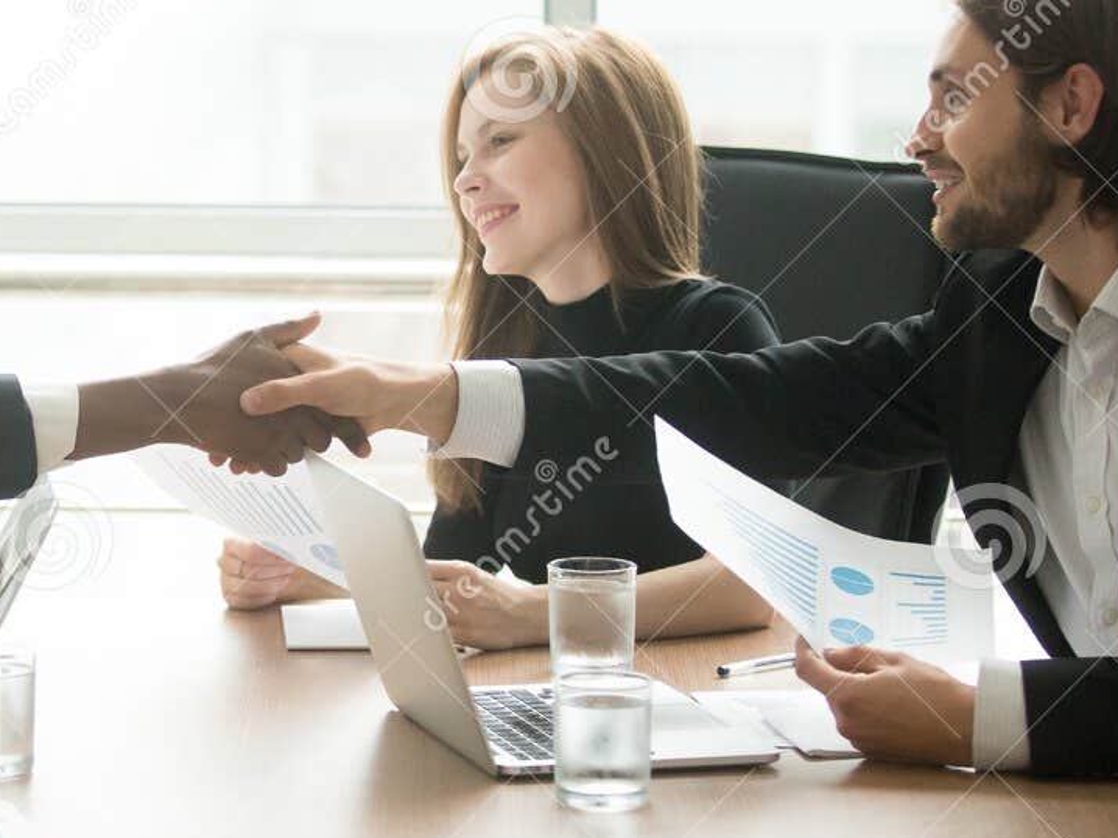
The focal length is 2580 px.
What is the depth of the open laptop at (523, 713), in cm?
196.1
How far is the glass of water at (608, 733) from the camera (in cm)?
181.8
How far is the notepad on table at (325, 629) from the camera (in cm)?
239.6
